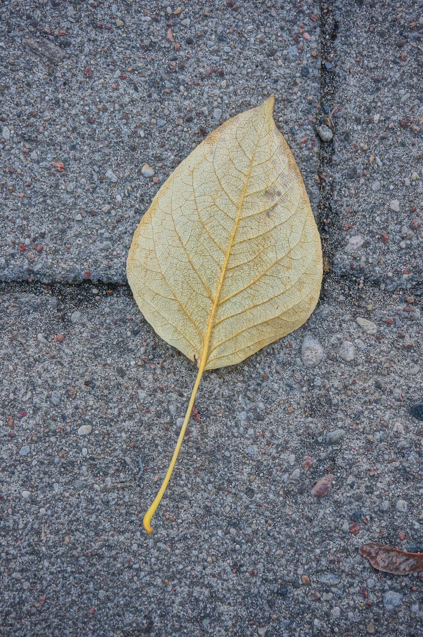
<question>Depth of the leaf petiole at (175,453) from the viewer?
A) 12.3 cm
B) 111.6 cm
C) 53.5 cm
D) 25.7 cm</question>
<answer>A) 12.3 cm</answer>
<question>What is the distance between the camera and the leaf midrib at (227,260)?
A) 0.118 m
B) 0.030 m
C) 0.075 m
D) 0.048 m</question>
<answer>A) 0.118 m</answer>
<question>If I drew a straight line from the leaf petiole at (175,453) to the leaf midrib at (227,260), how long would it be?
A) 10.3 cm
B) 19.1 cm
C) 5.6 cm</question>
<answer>C) 5.6 cm</answer>
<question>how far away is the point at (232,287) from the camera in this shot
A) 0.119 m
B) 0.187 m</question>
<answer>A) 0.119 m</answer>
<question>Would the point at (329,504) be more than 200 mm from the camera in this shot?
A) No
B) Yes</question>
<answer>A) No</answer>
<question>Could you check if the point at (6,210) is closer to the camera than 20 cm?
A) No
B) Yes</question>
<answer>B) Yes</answer>
